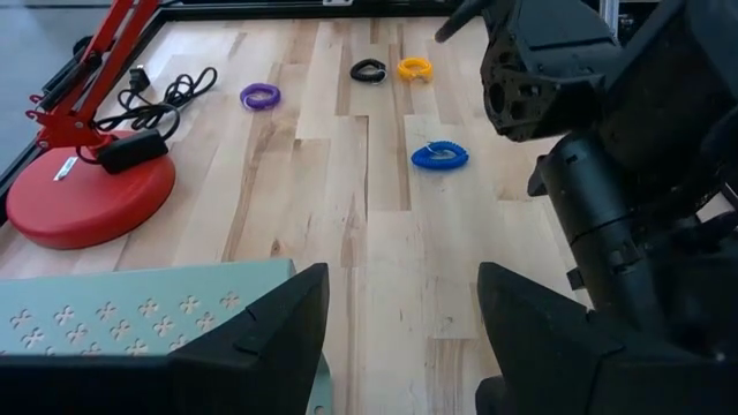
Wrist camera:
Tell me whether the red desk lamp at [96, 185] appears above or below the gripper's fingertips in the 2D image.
above
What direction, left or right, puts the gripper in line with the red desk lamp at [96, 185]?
left
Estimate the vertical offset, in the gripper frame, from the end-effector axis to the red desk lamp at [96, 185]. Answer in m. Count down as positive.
0.04
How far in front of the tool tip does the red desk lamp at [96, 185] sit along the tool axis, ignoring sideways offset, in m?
0.25
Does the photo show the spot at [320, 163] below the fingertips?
no
